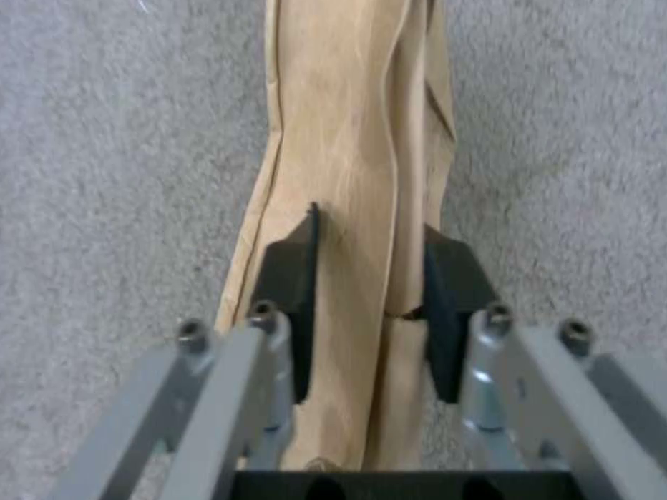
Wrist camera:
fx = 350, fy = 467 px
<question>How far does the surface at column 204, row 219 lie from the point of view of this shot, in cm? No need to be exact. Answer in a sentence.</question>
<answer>In camera coordinates, the surface at column 204, row 219 has a depth of 17 centimetres.</answer>
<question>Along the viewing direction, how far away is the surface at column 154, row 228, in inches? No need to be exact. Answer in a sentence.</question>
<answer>The surface at column 154, row 228 is at a depth of 7 inches.</answer>
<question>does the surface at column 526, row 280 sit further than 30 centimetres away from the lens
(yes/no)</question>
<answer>no</answer>
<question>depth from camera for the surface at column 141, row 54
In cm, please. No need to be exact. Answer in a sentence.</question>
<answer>In camera coordinates, the surface at column 141, row 54 has a depth of 18 centimetres.</answer>
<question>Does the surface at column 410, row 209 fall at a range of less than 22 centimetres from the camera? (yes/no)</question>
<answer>yes</answer>
